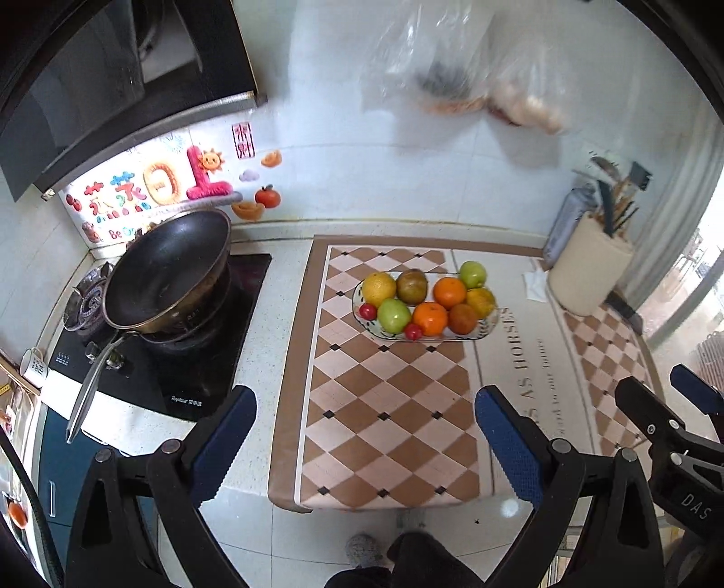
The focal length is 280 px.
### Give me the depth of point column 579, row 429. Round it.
Approx. 0.35 metres.

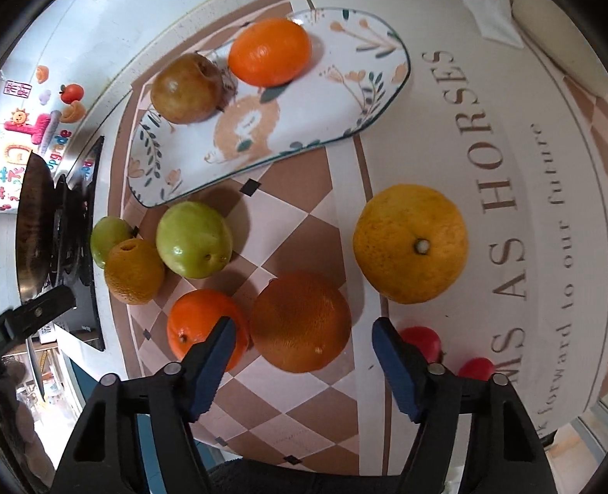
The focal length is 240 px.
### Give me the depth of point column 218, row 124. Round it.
Approx. 0.18 metres.

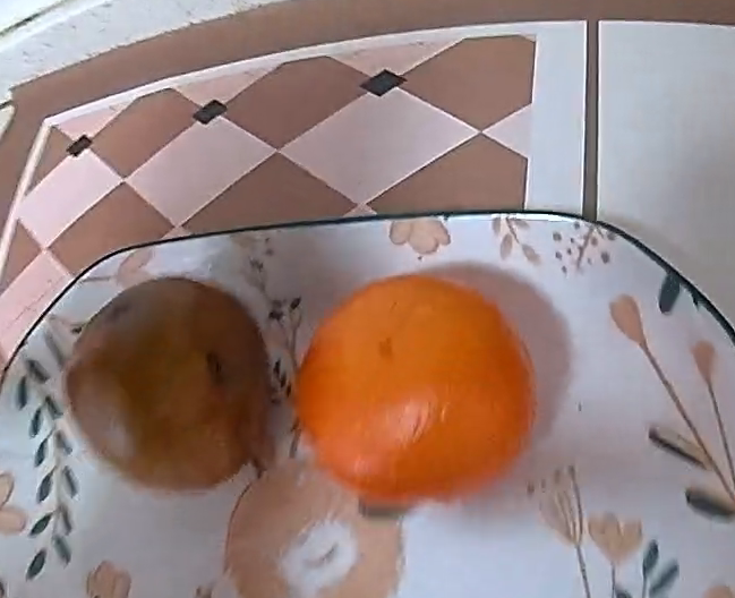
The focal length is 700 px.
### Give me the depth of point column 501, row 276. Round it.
Approx. 0.21 metres.

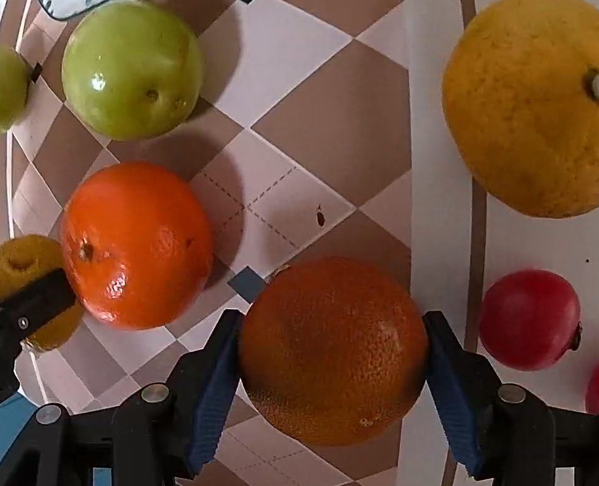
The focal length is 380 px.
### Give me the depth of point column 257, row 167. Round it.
Approx. 0.14 metres.

